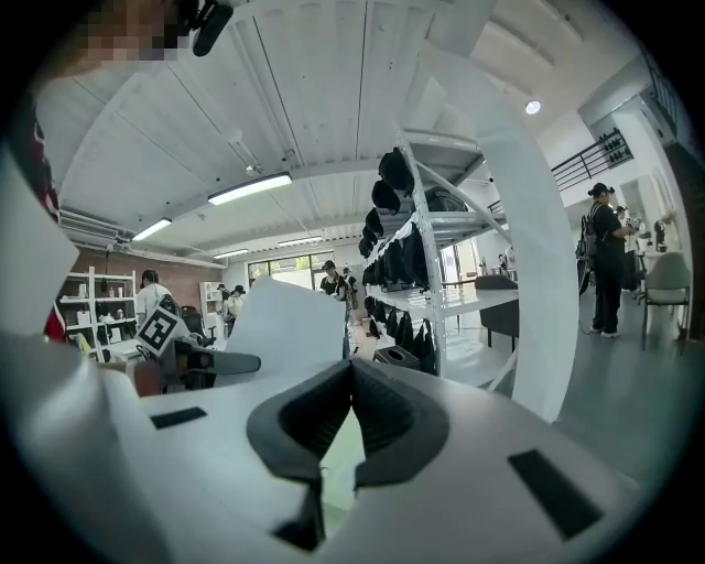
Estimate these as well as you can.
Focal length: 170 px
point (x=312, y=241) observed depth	4.41 metres.
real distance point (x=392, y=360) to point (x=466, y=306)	0.38 metres.
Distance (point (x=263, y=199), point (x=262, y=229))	1.36 metres.
